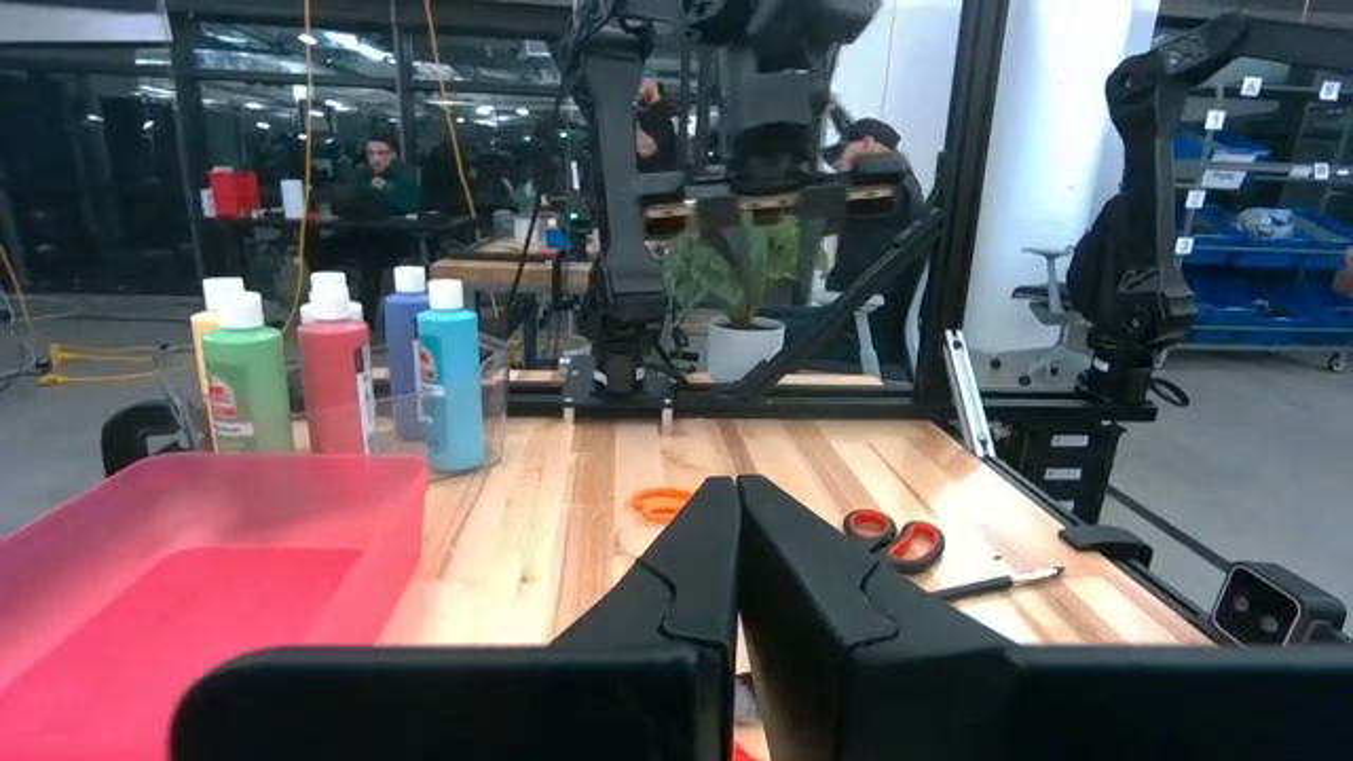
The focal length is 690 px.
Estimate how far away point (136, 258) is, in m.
4.181
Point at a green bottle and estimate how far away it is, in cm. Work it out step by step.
Location: (242, 347)
Edge pixels: (238, 295), (253, 450)
Apparent size = √((253 - 238)² + (450 - 295)²) = 156 px
Actual size ≈ 11.5 cm
Distance from the camera = focal length · actual size / apparent size = 690 · 11.5 / 156 = 50.9 cm
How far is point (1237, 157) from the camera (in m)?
3.801
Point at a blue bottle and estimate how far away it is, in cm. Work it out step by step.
Location: (449, 324)
Edge pixels: (445, 279), (455, 469)
Apparent size = √((455 - 445)² + (469 - 279)²) = 190 px
Actual size ≈ 16.7 cm
Distance from the camera = focal length · actual size / apparent size = 690 · 16.7 / 190 = 60.6 cm
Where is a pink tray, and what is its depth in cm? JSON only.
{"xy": [223, 557], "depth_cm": 47.2}
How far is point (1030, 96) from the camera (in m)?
3.385
